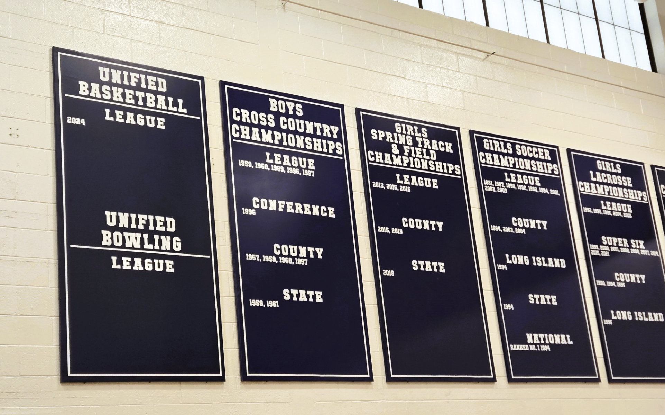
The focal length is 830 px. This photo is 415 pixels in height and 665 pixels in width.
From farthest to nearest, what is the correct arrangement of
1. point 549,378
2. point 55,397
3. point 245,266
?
1. point 549,378
2. point 245,266
3. point 55,397

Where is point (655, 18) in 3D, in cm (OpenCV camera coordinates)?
(327, -191, 837)

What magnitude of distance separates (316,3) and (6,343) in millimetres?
3307

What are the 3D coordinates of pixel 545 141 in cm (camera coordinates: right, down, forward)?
(179, -55, 694)

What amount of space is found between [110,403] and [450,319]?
247 cm

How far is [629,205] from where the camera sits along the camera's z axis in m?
7.12

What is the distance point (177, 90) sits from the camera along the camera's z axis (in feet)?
17.3

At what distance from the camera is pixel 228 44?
18.6ft

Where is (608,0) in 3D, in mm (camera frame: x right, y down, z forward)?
(2784, -2094, 8336)

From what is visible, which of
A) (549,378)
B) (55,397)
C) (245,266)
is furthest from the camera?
(549,378)

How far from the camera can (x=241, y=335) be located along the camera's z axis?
4910 mm

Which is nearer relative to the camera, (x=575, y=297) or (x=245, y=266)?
(x=245, y=266)

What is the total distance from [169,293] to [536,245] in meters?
3.05

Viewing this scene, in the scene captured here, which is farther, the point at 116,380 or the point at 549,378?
the point at 549,378

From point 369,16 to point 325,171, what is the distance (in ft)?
4.79

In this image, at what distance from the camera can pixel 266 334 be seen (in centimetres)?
500

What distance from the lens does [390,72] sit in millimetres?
6332

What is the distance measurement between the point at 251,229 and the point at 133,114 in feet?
3.32

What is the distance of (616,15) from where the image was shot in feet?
27.2

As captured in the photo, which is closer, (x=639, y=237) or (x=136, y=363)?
(x=136, y=363)

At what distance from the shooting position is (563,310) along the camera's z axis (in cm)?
635

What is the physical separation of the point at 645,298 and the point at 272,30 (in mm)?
3728

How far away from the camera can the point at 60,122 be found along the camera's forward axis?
4.77m
